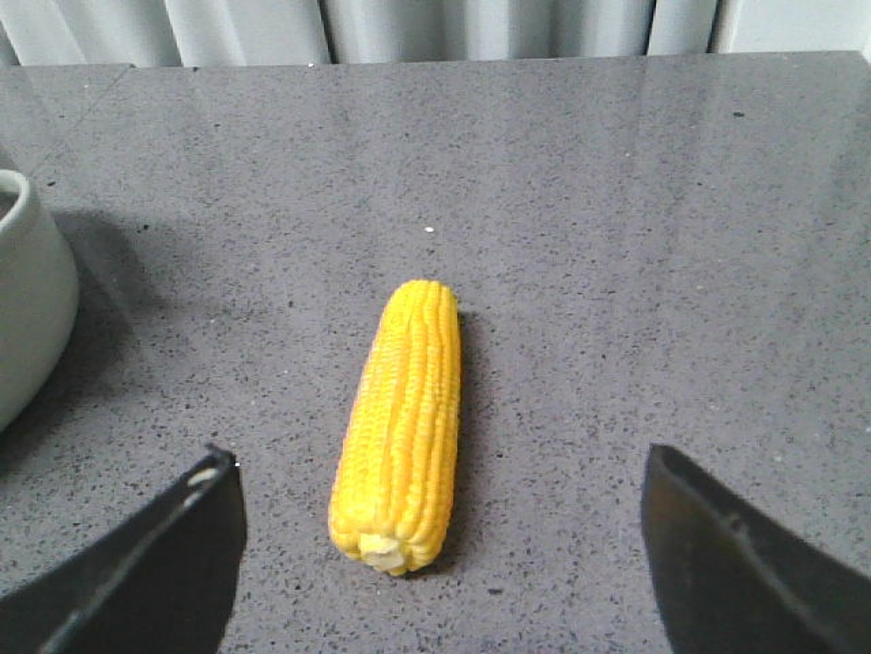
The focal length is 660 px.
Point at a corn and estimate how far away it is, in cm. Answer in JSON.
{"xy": [391, 500], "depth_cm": 26.7}
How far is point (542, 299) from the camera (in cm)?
40.6
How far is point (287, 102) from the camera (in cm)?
60.5
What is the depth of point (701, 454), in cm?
32.4
